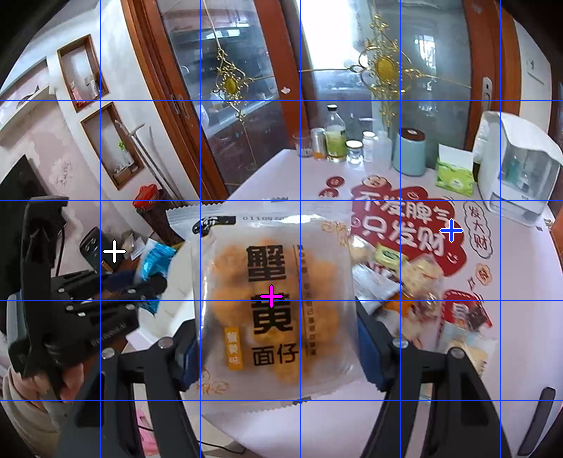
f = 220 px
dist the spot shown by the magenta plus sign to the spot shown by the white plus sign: 1542 mm
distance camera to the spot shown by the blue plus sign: 408 mm
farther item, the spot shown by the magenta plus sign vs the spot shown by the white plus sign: the spot shown by the white plus sign
